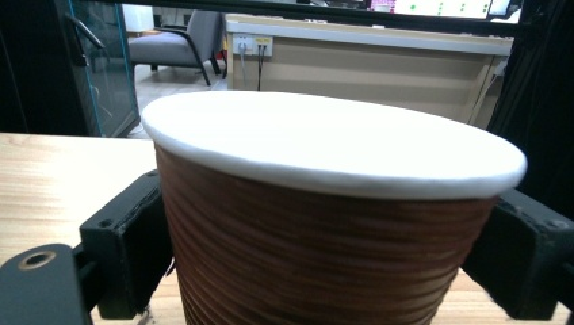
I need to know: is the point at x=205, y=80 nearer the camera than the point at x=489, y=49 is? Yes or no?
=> no
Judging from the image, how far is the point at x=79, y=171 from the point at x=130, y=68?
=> 1.81 m
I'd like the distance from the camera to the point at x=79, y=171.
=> I'd say 0.26 m.
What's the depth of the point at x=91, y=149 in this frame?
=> About 0.29 m.
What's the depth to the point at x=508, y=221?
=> The camera is 0.07 m from the point at x=508, y=221.
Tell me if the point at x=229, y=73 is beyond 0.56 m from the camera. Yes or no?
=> yes
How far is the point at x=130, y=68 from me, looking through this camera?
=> That's 1.78 m.
